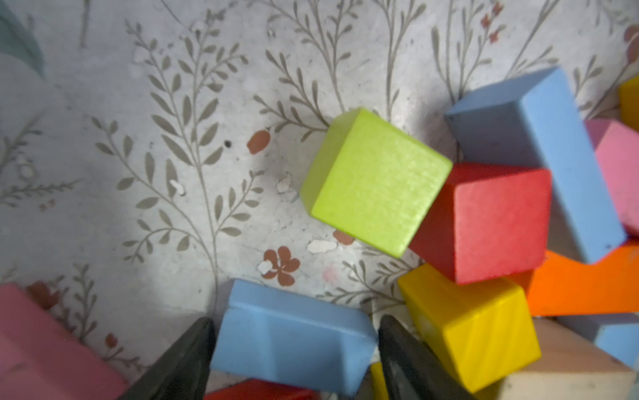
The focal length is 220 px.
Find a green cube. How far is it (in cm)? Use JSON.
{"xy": [376, 178], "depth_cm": 6.0}
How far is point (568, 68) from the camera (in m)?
0.081
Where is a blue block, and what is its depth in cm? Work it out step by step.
Location: (294, 339)
Endpoints: (222, 323), (370, 360)
Apparent span = sqrt((370 - 222)^2 + (360 - 323)^2) = 153 px
Real span: about 5.8 cm
Depth = focal length * real span / apparent span = 220 * 5.8 / 153 = 8.3 cm
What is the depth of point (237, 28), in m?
0.071
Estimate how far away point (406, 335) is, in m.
0.073
